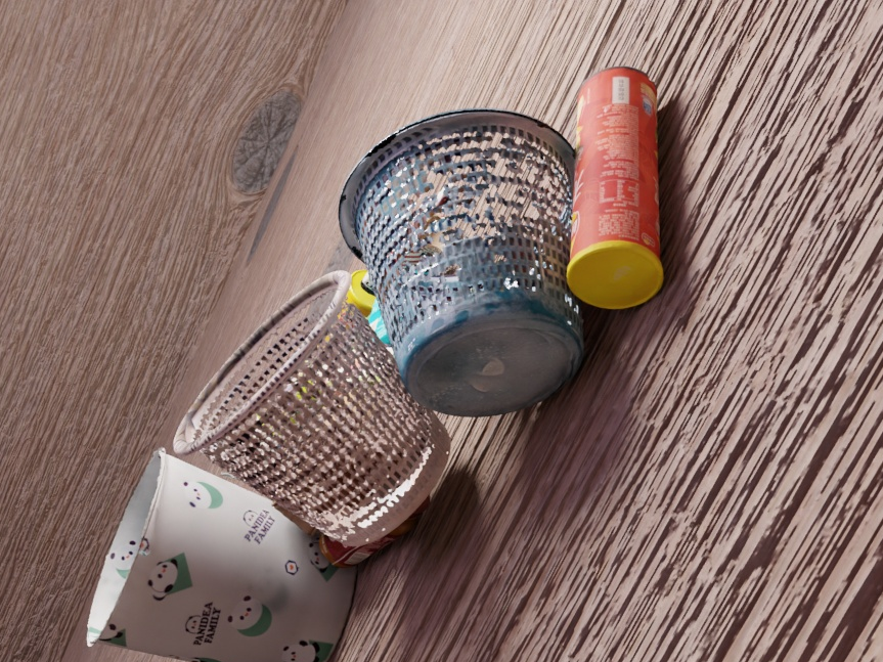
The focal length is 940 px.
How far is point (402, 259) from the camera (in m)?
1.178
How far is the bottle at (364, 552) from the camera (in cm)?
99.8
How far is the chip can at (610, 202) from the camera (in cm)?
77.0
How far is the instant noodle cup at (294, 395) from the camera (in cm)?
137.7
